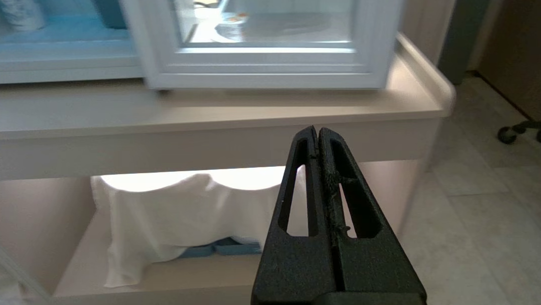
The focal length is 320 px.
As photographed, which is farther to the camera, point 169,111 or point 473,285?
point 473,285

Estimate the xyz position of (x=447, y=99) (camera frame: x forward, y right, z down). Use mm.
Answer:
(472, 264, -79)

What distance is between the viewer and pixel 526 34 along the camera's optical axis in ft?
6.172

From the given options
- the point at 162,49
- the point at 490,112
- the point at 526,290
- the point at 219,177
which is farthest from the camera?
the point at 490,112

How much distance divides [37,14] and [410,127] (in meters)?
0.710

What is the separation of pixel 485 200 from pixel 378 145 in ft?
4.092

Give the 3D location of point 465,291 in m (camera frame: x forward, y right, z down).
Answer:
(1.153, 0.721, 0.514)

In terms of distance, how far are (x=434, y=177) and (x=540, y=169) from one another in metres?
0.561

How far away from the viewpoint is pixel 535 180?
4.978 feet

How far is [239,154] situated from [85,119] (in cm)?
23.4

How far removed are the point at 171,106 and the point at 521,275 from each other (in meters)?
1.405

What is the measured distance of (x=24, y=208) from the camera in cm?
75.9

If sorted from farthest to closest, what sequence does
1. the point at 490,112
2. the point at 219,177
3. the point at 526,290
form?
1. the point at 490,112
2. the point at 526,290
3. the point at 219,177

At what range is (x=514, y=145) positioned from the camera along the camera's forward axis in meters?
1.699

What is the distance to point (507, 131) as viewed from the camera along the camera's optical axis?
1.706 meters

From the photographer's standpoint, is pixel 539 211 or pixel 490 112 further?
pixel 490 112

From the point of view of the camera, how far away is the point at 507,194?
1465 mm

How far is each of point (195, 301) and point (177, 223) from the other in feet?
0.739

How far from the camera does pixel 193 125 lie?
49.1cm

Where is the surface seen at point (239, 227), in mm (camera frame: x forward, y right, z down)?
(797, -74, 181)

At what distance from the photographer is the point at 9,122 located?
50.6 cm

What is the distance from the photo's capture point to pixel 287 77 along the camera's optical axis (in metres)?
0.493

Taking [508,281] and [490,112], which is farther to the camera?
[490,112]
